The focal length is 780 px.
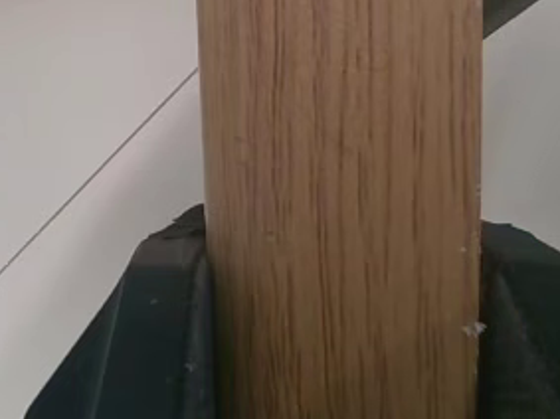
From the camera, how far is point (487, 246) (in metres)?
0.084

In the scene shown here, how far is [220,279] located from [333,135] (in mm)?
20

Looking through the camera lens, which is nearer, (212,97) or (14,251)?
(212,97)

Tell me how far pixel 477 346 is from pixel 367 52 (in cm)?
3.1

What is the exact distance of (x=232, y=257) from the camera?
0.268 ft

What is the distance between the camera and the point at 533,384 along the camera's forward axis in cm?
6.7

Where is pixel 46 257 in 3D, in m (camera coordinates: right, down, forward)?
(-0.082, 0.017, 0.274)

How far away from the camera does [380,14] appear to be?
7.7 centimetres

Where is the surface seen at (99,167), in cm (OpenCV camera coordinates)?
(-7.1, -1.7, 30.8)

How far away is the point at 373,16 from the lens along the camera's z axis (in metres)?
0.077

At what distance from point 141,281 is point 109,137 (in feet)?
0.820

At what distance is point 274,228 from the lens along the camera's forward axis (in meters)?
0.079

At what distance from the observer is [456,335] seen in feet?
0.257

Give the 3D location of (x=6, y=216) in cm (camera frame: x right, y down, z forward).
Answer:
(-10.1, 0.2, 28.8)

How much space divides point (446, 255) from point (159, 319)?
0.093ft

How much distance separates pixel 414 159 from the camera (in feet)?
0.254

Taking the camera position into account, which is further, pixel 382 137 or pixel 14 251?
pixel 14 251

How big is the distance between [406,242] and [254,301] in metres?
0.017

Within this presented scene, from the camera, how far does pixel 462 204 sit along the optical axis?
77 mm

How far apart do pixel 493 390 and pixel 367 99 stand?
31 mm
